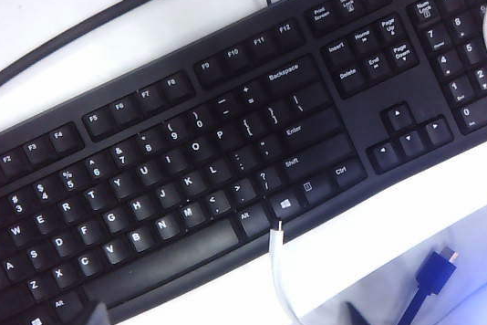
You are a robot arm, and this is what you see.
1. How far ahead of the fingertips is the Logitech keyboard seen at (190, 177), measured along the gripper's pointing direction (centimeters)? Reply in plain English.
16.9 cm or so.
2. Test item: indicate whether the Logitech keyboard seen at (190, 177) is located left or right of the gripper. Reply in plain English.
Left!
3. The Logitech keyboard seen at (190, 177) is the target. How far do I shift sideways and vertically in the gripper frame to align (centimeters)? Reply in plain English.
Move 4.0 cm to the left and 7.8 cm down.
